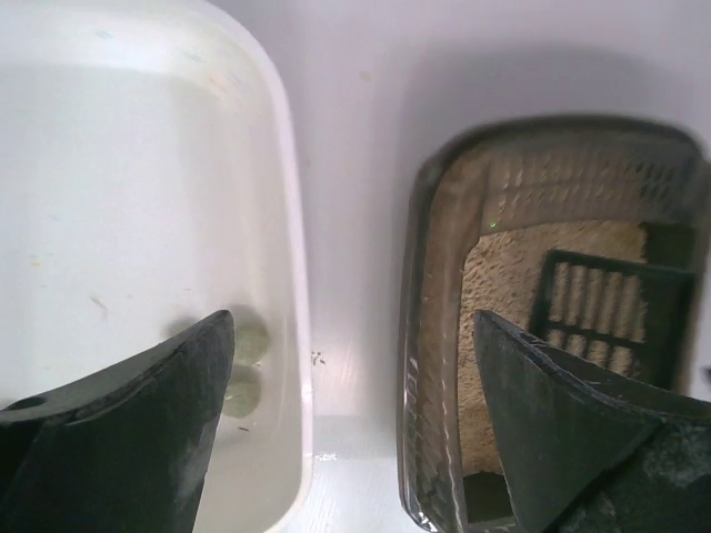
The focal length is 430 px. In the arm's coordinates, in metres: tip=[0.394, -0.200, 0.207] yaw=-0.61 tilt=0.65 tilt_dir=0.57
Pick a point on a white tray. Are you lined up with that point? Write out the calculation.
White tray: at (151, 202)
Going straight down, the gripper lands at: (301, 249)
Error right in the picture ≈ -0.090 m
Error up in the picture ≈ 0.022 m
Picture right, in the arm's axes = (cos(yaw), sin(yaw)) = (cos(-0.61), sin(-0.61)) = (0.820, -0.573)
Picture up, in the arm's axes = (-sin(yaw), cos(yaw)) = (0.573, 0.820)
Move = error right × picture right + error up × picture up = -0.090 × (0.820, -0.573) + 0.022 × (0.573, 0.820) = (-0.061, 0.070) m
Goal = tip + move = (0.394, -0.200) + (-0.061, 0.070) = (0.333, -0.130) m
Distance to move = √((-0.061)² + 0.070²) = 0.093 m
Lined up (within 0.02 m)? 0.093 ≥ 0.02, so no
